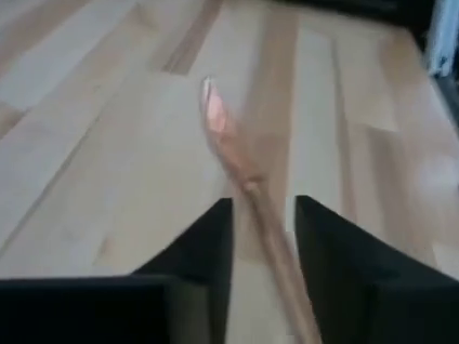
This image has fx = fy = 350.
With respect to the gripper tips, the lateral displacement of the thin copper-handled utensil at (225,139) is 0.018 meters left.
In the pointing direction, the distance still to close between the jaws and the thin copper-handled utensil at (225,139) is 0.137 meters.
